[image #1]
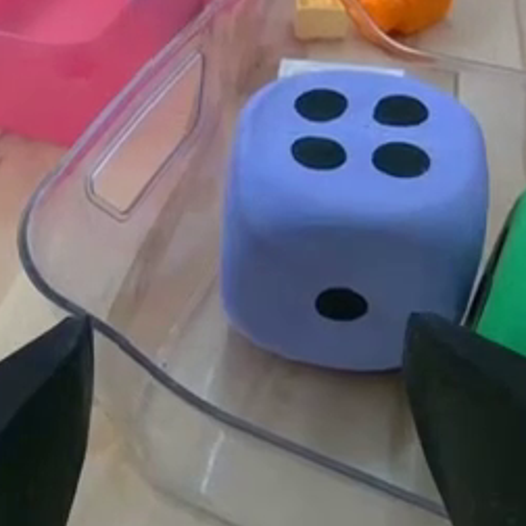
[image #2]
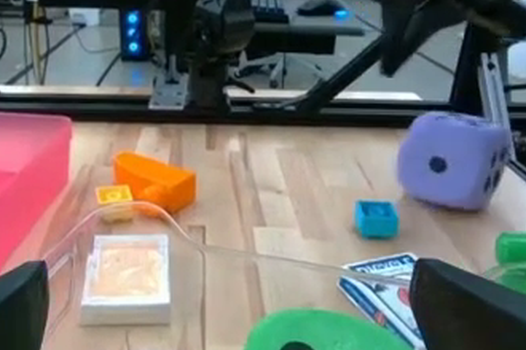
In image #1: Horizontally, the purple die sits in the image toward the right.
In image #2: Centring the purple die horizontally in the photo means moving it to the left.
